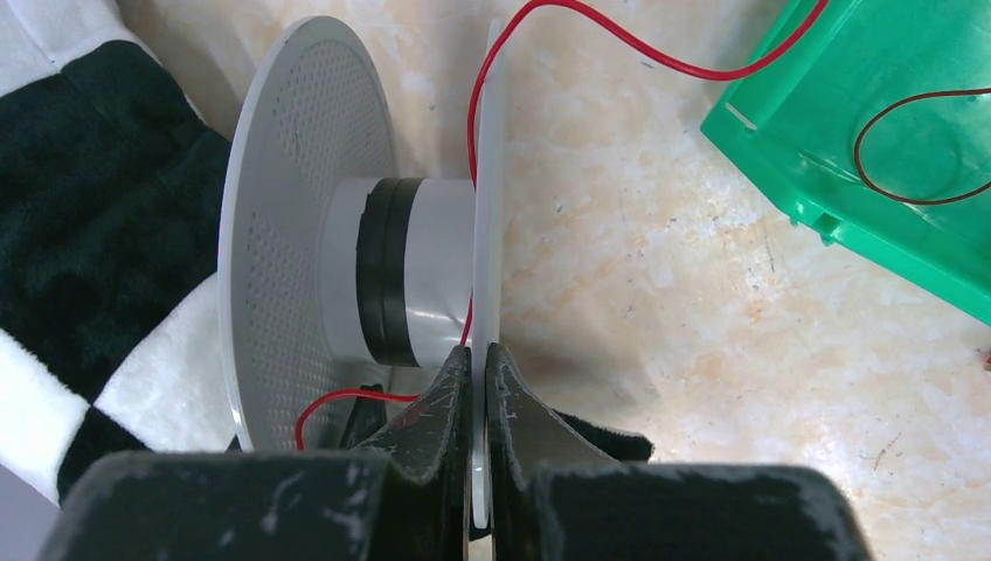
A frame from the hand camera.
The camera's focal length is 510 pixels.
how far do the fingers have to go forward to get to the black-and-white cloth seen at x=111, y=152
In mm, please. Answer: 151
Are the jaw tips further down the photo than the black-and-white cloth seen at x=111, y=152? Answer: yes
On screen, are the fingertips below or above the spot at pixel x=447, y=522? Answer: above
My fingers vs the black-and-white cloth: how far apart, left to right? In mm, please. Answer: 206 to the left
